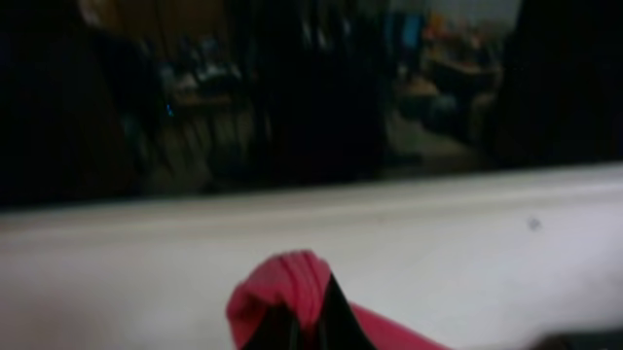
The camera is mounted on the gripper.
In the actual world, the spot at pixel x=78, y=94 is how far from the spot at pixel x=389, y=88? 410 mm
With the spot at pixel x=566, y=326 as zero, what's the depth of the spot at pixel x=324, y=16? -232 mm
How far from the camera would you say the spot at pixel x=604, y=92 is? 439 mm
